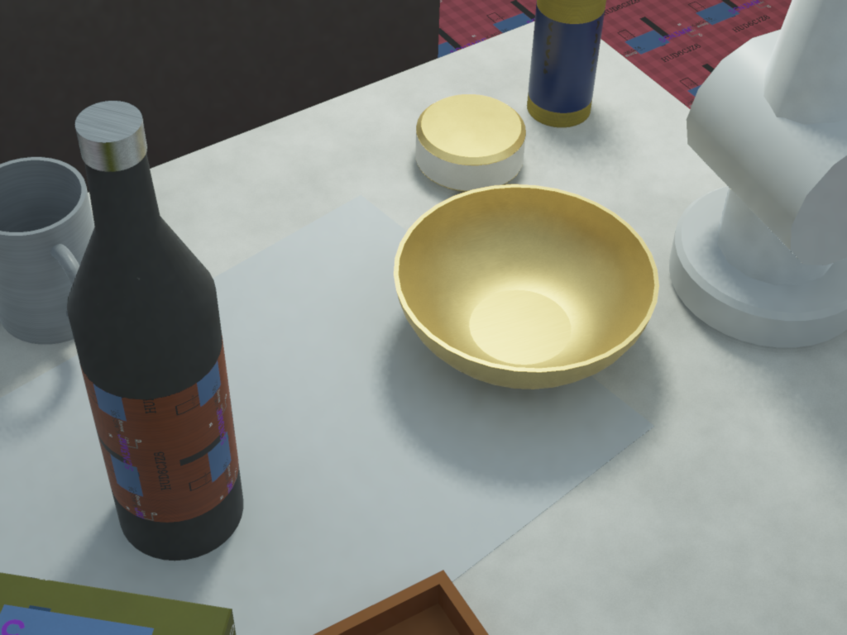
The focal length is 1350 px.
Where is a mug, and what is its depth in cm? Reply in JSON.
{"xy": [43, 252], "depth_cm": 86.0}
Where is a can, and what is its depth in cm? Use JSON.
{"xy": [470, 142], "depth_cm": 102.3}
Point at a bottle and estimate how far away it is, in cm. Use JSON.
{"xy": [151, 354], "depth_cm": 67.1}
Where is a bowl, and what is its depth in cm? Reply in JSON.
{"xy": [525, 284], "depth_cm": 96.2}
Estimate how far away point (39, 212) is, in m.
0.929
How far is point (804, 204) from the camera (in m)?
0.827
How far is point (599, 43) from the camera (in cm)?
105.1
